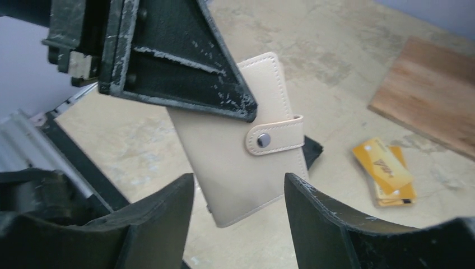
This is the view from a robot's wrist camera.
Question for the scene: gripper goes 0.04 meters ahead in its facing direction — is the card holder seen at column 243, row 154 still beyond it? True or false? false
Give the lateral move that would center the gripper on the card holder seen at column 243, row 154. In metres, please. 0.003 meters right
